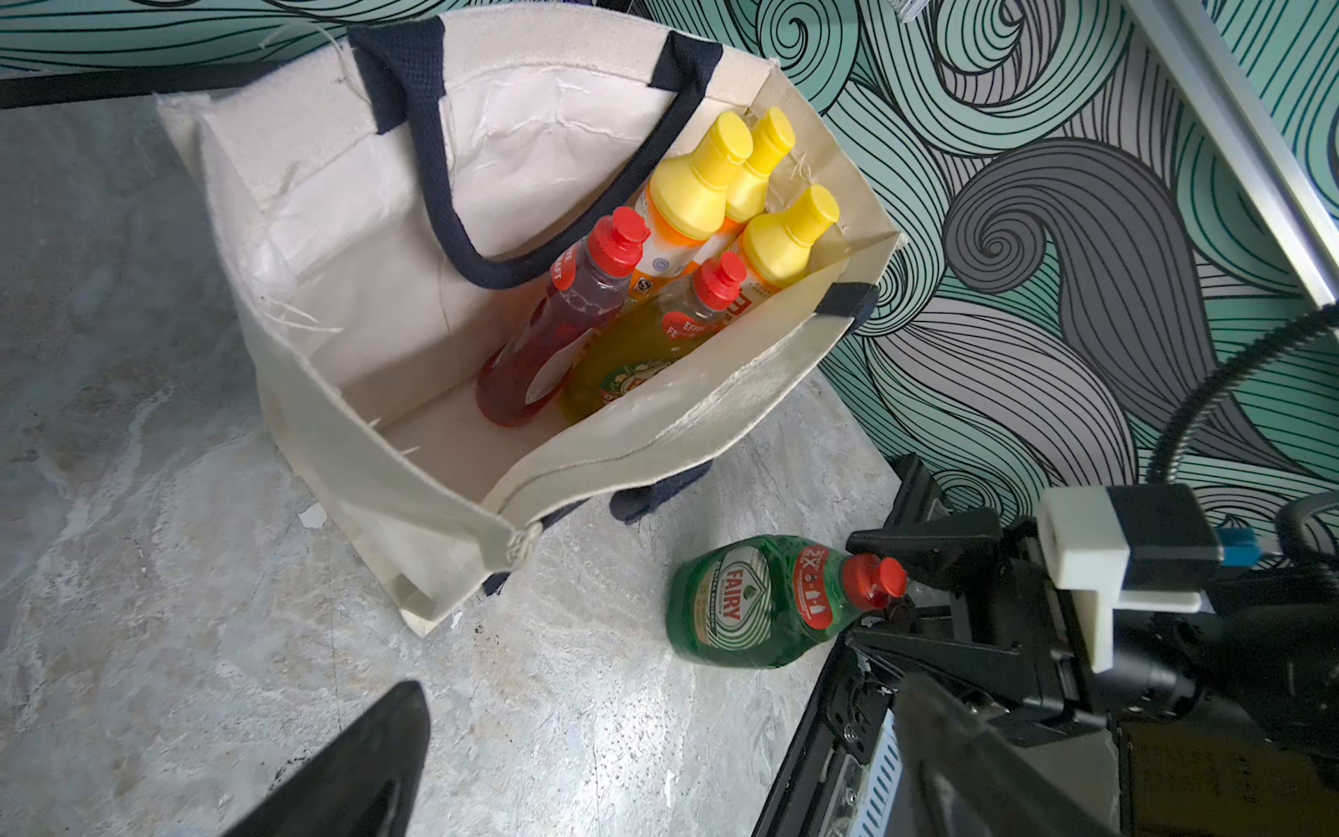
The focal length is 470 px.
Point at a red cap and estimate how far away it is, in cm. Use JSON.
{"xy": [621, 231], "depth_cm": 25.8}
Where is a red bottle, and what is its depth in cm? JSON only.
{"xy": [523, 376], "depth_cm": 33.3}
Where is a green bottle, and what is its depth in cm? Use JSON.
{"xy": [769, 594], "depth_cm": 32.9}
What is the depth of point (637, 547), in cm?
42.0
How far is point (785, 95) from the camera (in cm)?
31.0
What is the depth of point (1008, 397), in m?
0.608
